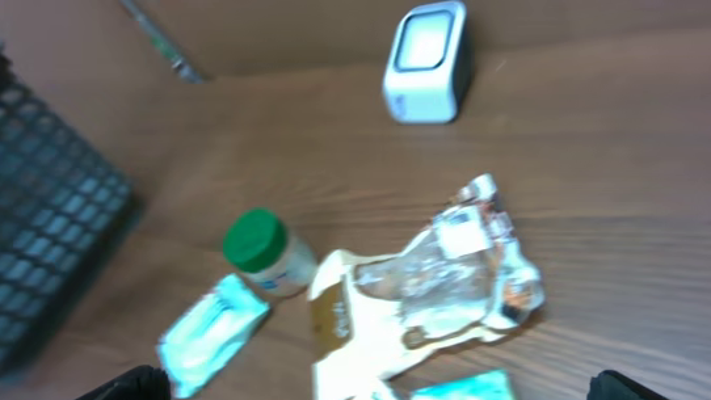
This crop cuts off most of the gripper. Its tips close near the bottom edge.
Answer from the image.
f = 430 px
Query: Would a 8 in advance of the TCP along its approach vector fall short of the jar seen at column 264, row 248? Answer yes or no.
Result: Yes.
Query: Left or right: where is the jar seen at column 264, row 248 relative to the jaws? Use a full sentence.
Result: With respect to the fingers, the jar seen at column 264, row 248 is located on the left.
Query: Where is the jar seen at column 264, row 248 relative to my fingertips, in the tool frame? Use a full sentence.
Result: You'd move 4.7 in to the left, 4.4 in down and 11.5 in forward.
